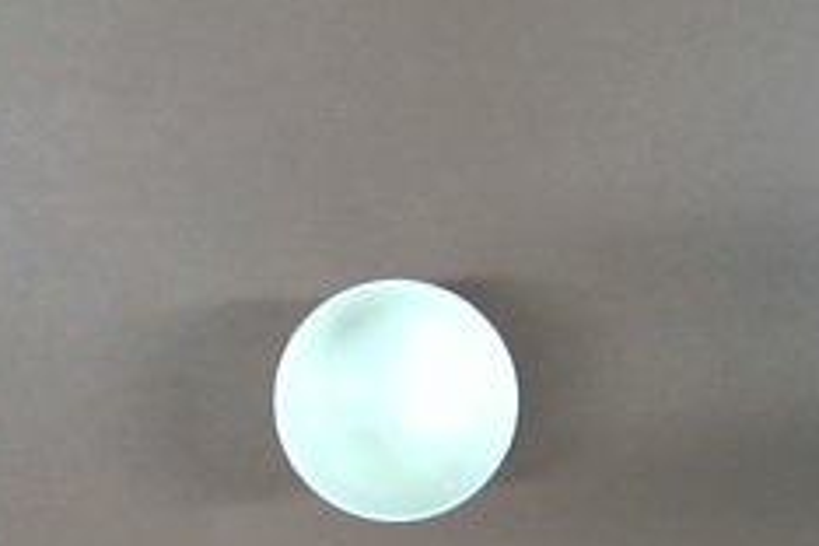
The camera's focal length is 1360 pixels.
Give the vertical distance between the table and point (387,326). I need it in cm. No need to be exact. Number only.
8
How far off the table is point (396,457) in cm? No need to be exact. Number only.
8
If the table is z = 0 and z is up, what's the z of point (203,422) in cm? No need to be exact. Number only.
0
